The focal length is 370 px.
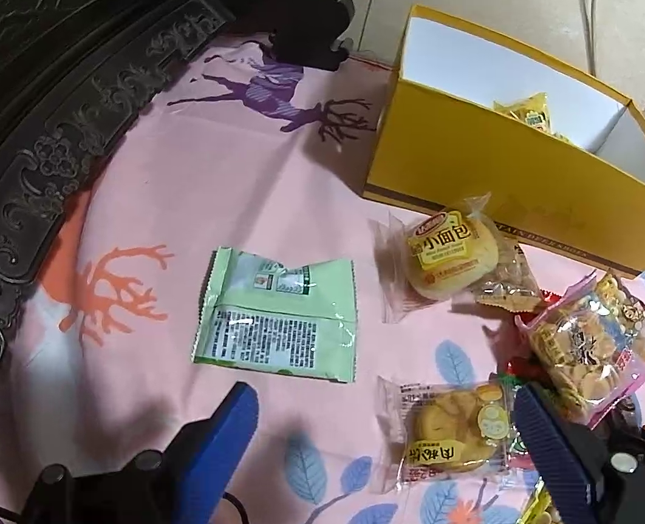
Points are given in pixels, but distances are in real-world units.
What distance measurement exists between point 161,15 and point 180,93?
4.17 inches

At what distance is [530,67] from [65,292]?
54.2cm

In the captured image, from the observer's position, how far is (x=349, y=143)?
366 mm

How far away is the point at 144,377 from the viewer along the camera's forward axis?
21.5cm

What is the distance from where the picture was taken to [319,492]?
0.196 m

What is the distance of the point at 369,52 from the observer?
0.496 meters

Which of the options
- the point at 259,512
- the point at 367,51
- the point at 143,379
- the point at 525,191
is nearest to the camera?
the point at 259,512

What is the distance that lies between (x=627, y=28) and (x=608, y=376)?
1.654ft

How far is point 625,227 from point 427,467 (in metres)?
0.279

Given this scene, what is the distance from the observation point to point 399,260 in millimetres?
295

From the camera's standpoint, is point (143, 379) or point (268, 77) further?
point (268, 77)

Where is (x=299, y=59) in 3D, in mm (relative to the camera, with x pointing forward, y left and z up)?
(446, 40, 269)

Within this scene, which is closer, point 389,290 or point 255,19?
point 389,290

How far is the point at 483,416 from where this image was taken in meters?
0.203

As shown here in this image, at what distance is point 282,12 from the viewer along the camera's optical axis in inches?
15.39

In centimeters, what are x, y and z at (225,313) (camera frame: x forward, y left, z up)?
(23.9, 6.5, -3.3)

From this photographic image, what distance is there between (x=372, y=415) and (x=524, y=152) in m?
0.217

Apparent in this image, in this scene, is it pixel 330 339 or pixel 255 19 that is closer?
pixel 330 339

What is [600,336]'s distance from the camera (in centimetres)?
21.2

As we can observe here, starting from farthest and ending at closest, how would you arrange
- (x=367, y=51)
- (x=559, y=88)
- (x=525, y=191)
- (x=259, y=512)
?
(x=367, y=51)
(x=559, y=88)
(x=525, y=191)
(x=259, y=512)

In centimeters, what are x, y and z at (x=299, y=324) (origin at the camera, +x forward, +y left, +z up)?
(24.3, 1.5, -4.1)

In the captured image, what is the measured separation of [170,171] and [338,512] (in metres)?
0.307

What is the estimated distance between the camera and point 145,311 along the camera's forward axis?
245 millimetres
